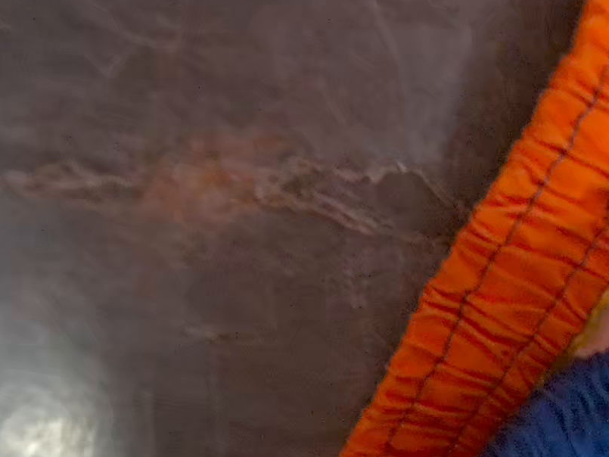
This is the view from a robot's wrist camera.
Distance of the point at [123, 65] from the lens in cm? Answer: The picture puts the point at [123, 65] at a depth of 7.9 cm.
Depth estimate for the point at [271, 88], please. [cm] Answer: From the viewpoint of this photo, the point at [271, 88] is 8.1 cm away.
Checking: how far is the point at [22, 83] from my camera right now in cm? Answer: The range from the camera to the point at [22, 83] is 7.9 cm.
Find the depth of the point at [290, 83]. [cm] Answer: From where the picture was taken, the point at [290, 83] is about 8.1 cm away.
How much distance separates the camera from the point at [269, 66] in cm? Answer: In this image, the depth of the point at [269, 66] is roughly 8.0 cm.
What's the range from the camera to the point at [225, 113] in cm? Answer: The picture puts the point at [225, 113] at a depth of 8.1 cm.
